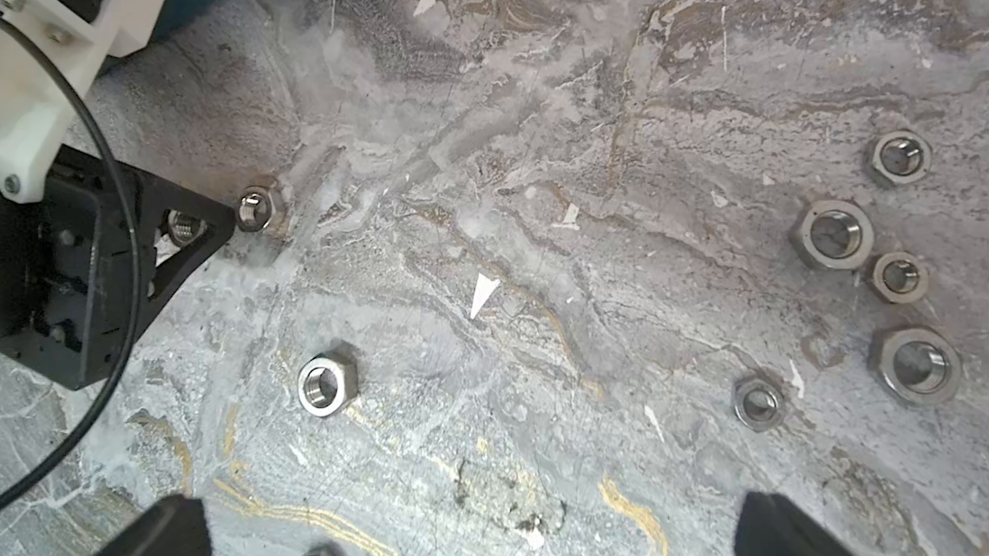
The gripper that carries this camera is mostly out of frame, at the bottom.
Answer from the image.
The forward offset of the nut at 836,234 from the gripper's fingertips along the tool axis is 0.132 m.
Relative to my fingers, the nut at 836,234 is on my right.
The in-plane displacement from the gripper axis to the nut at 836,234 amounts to 0.137 m right and 0.025 m down.
